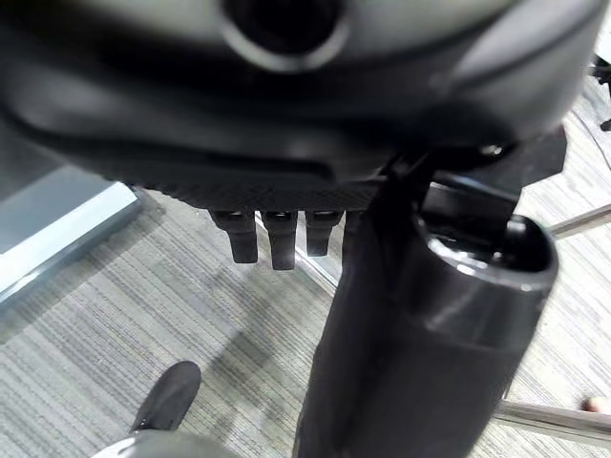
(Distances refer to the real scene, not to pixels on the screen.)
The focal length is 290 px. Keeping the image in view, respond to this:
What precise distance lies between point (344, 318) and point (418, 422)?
1.06 inches

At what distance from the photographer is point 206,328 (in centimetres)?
53.3

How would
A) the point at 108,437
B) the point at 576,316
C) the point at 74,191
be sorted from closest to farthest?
the point at 74,191 < the point at 108,437 < the point at 576,316

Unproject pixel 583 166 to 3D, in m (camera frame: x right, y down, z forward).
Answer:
(0.940, -0.262, 1.025)

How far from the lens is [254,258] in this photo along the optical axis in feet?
0.724

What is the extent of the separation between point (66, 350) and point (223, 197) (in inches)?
22.69

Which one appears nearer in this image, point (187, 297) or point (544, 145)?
point (544, 145)

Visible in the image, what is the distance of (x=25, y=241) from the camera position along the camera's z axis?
1.125ft

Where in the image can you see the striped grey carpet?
[115, 334]

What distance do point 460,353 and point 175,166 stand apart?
72mm

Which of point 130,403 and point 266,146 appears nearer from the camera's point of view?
point 266,146

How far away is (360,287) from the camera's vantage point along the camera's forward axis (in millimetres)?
70

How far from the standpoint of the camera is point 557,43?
0.048 meters

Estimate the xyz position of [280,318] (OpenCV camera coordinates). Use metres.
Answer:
(-0.077, 0.154, 0.570)

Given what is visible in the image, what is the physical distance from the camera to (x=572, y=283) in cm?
81.6

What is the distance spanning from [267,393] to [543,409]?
0.415 m

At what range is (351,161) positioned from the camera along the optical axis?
0.066 meters

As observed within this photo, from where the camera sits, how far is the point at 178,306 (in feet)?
1.740
